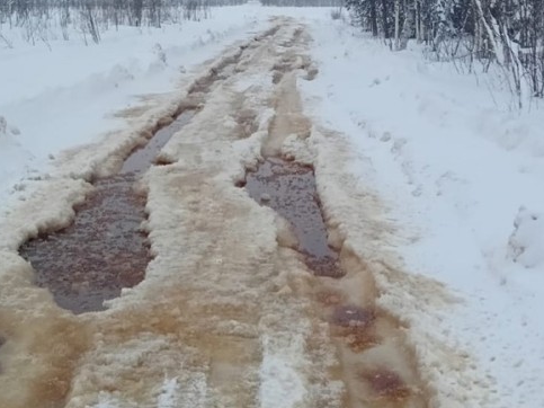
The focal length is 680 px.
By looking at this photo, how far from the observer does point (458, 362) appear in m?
4.45

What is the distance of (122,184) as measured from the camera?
8.47 m

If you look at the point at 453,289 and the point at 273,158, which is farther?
the point at 273,158

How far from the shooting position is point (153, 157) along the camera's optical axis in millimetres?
9869

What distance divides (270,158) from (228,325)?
5.32 m

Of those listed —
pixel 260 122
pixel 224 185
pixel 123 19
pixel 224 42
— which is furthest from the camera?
pixel 123 19

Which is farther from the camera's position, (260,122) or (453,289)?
(260,122)

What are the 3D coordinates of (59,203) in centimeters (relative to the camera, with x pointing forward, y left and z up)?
(733, 234, 1)

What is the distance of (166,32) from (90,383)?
30617 mm

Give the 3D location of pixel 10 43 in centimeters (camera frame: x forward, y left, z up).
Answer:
(2298, 908, 560)

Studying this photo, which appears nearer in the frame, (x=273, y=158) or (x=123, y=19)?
(x=273, y=158)

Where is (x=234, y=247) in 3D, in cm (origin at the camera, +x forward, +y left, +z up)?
(632, 35, -40)

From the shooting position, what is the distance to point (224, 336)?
467 cm

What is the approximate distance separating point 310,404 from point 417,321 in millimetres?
1343

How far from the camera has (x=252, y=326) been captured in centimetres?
483

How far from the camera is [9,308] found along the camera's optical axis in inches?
197

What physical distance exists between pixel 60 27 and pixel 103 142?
26.9 meters

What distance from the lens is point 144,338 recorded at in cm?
461

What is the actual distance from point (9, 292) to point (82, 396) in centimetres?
176

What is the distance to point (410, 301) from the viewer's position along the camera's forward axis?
17.4 ft

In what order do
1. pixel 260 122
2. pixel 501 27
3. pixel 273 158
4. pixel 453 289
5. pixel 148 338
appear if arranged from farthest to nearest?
pixel 501 27, pixel 260 122, pixel 273 158, pixel 453 289, pixel 148 338

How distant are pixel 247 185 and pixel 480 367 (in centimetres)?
468

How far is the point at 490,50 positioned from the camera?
18.8 m
